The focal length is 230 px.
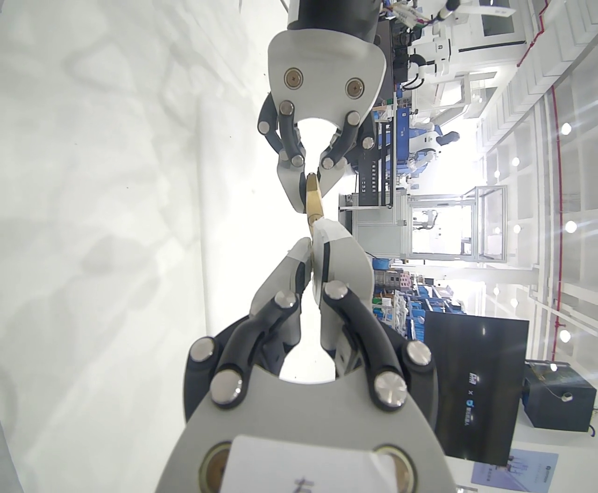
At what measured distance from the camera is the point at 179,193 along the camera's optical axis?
0.185 metres

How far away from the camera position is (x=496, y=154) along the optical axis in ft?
16.836

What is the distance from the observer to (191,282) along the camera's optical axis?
19.8cm

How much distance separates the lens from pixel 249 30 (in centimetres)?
25.4

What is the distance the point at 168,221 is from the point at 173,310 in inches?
2.98

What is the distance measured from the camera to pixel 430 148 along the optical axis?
3.199 m

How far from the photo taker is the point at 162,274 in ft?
0.570

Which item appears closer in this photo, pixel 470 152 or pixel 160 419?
pixel 160 419

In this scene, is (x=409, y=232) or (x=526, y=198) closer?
(x=409, y=232)

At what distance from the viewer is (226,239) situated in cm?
23.7

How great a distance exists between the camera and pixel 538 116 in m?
3.916

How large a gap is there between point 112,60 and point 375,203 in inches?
110.46

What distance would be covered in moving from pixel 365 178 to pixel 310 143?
2489 millimetres

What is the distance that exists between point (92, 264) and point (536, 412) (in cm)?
414.8

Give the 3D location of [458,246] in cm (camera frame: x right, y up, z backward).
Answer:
(223.2, -16.4, -320.0)

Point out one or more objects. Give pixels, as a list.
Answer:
- key (310, 254)
- lock (314, 196)

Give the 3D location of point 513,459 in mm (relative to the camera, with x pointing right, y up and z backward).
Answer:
(2318, -2502, -2106)

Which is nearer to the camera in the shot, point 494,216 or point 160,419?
point 160,419
